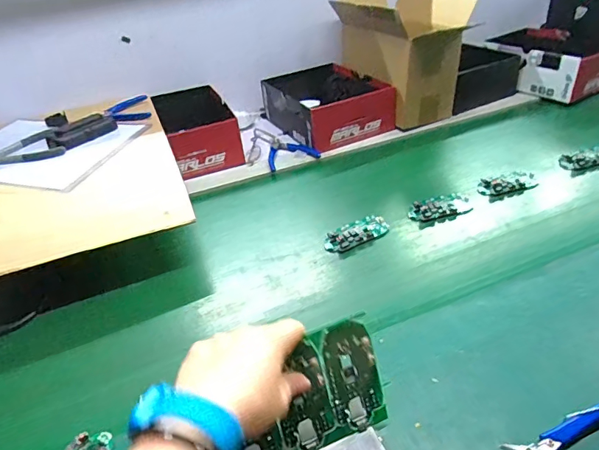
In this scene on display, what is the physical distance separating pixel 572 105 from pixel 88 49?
3.070 feet

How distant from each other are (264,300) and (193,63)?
22.24 inches

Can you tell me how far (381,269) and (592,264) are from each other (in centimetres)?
24.8

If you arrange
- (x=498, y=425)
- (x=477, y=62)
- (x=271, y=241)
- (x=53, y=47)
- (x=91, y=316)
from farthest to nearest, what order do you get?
(x=477, y=62) → (x=53, y=47) → (x=271, y=241) → (x=91, y=316) → (x=498, y=425)

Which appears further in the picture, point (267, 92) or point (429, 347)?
point (267, 92)

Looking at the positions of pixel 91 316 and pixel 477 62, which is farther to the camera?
pixel 477 62

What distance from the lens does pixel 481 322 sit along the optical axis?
48.9cm

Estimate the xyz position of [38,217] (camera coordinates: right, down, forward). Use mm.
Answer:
(-338, -10, 583)

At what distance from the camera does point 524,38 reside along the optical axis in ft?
3.50

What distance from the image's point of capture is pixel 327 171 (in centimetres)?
81.7

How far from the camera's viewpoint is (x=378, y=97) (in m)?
0.82

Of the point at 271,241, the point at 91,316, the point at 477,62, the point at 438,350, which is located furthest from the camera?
the point at 477,62

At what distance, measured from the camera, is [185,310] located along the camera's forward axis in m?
0.56

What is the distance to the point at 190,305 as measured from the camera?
1.868 ft

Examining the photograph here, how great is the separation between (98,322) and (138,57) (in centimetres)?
53.5

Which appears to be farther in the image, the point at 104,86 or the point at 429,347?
the point at 104,86

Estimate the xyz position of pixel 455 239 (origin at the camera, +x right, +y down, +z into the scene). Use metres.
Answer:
(0.213, 0.020, 0.615)

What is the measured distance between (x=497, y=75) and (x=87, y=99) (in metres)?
0.84

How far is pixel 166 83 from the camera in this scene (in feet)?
2.92

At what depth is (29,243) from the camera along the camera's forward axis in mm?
551

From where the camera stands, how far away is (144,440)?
0.26m

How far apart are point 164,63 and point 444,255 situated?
0.64 metres

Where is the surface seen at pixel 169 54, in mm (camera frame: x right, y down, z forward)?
(-253, -329, 872)
